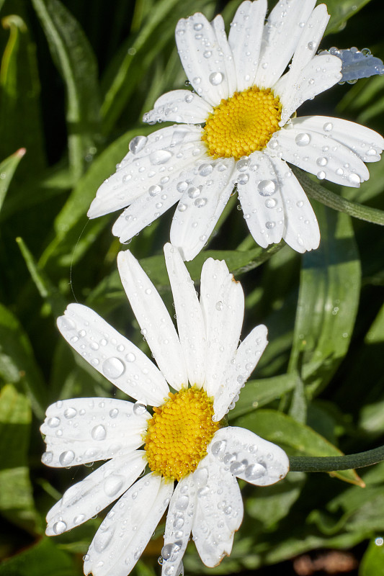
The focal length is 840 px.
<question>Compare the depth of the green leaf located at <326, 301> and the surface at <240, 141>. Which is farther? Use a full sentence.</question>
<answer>Between the green leaf located at <326, 301> and the surface at <240, 141>, the more distant from the lens is the green leaf located at <326, 301>.</answer>
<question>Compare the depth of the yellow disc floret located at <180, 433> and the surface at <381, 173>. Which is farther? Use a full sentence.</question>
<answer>Between the yellow disc floret located at <180, 433> and the surface at <381, 173>, the more distant from the lens is the surface at <381, 173>.</answer>
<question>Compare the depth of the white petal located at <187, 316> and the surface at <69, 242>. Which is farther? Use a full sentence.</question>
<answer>Between the white petal located at <187, 316> and the surface at <69, 242>, the more distant from the lens is the surface at <69, 242>.</answer>
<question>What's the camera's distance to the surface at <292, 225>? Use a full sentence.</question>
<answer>In camera coordinates, the surface at <292, 225> has a depth of 16.1 centimeters.</answer>
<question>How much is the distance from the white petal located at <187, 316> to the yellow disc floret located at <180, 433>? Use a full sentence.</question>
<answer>The real-world distance between the white petal located at <187, 316> and the yellow disc floret located at <180, 433> is approximately 2.4 centimeters.</answer>
